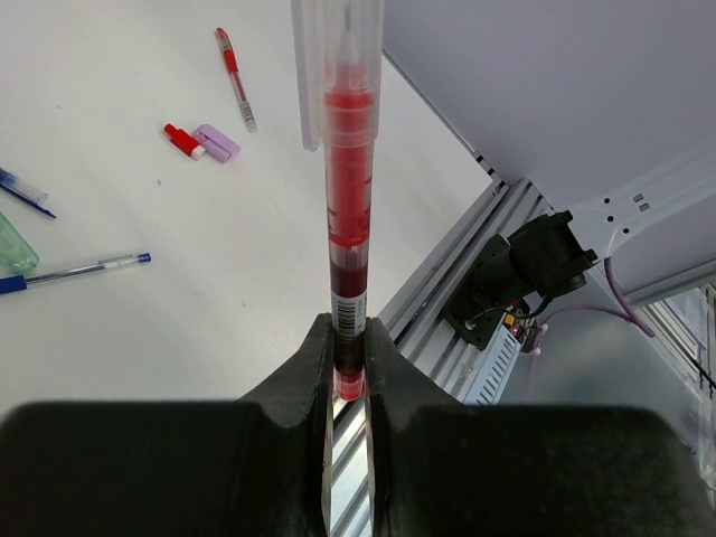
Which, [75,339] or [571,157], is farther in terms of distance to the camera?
[571,157]

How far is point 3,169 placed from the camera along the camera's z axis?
1.061ft

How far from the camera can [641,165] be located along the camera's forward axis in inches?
27.06

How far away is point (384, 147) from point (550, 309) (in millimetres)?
340

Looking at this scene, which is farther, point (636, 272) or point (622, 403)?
point (636, 272)

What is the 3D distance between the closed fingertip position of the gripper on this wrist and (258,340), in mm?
246

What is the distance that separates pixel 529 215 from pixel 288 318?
0.509m

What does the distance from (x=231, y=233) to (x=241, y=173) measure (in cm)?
7.4

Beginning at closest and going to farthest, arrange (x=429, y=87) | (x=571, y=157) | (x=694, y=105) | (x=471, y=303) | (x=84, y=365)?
(x=84, y=365), (x=471, y=303), (x=694, y=105), (x=571, y=157), (x=429, y=87)

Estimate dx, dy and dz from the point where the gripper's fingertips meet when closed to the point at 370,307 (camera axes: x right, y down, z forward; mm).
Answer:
(14, 17, 313)

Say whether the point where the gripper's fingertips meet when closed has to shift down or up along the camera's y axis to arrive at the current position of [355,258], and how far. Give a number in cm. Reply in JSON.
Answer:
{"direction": "up", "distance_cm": 2.3}

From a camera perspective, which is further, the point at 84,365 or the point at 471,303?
the point at 471,303

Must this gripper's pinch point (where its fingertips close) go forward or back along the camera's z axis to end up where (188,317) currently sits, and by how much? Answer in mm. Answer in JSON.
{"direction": "forward", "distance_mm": 203}

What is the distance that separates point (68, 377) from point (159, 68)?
32.1cm

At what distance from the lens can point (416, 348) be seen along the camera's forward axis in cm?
47.1

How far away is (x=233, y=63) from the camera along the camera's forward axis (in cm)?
49.8

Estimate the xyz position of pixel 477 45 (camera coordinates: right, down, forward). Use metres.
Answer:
(0.195, -0.378, 0.719)

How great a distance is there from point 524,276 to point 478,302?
63mm

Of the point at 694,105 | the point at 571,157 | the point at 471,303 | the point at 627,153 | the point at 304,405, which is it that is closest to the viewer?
the point at 304,405

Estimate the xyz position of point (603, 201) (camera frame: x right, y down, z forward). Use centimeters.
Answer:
(24.2, -7.0, 43.0)

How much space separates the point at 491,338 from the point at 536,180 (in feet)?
1.262

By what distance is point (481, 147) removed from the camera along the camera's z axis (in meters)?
0.807

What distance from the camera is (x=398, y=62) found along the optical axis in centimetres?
79.7

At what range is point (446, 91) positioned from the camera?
0.785 metres

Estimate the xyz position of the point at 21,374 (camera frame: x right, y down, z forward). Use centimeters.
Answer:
(-21.7, 6.5, 27.7)

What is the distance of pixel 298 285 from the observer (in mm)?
423

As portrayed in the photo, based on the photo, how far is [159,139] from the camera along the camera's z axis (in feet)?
1.342
